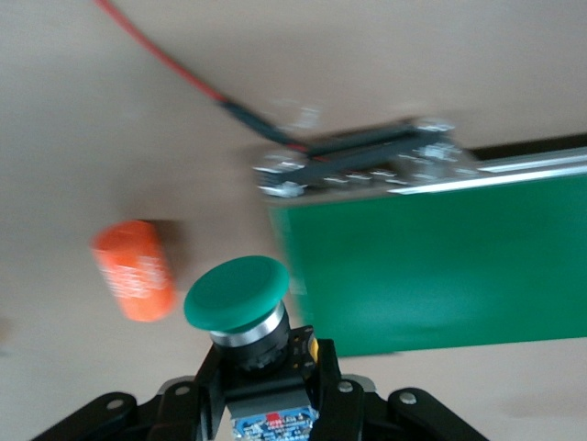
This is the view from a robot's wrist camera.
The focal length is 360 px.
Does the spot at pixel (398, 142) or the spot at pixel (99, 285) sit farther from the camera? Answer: the spot at pixel (99, 285)
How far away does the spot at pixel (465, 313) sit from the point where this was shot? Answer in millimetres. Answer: 265 mm
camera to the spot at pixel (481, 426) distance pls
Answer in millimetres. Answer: 482 mm
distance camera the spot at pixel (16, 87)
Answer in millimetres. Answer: 254 mm
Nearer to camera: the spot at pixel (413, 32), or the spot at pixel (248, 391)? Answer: the spot at pixel (248, 391)
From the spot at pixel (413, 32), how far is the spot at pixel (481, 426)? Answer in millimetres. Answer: 506 mm
